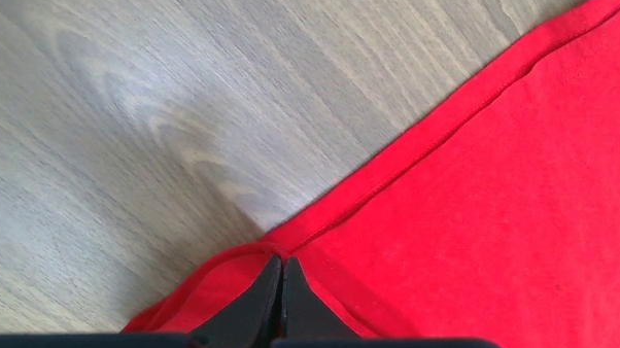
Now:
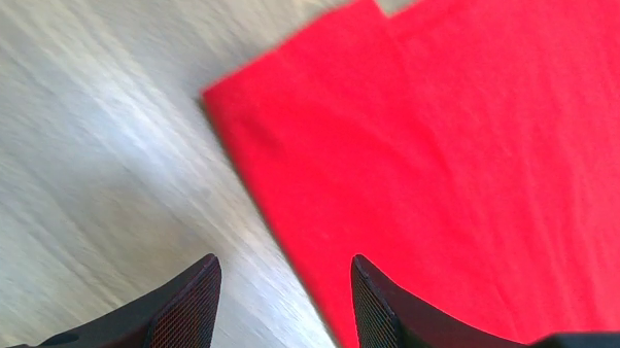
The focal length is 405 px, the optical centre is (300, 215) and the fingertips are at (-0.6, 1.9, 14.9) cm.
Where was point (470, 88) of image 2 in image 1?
[447, 235]
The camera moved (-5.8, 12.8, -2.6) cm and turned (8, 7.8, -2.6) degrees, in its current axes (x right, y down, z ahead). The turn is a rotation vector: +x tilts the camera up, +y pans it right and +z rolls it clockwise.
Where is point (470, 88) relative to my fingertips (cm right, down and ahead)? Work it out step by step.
Same point in image 1: (447, 235)
Lens distortion: small
Without the rotation = (447, 235) rotated by (-8, -7.8, 2.6) degrees = (387, 296)
Disparity in y = 296 − 88 = 208 px
Pixels from centre = 296 − 215 = 81 px
Depth = (focal length × move down − pixels from centre × move ahead) ÷ disparity = (405 × 12.8 − 81 × (-2.6)) ÷ 208 = (5184 − (-210.6)) ÷ 208 = 5394.6 ÷ 208 = 25.9 cm
Right of the camera ≈ 11.0 cm
Down from the camera ≈ -8.2 cm
Offset = (right, down, depth) − fingertips = (11.0, -8.2, 25.9) − (-0.6, 1.9, 14.9) = (11.6, -10.1, 11.0) cm
Between the fingers? no
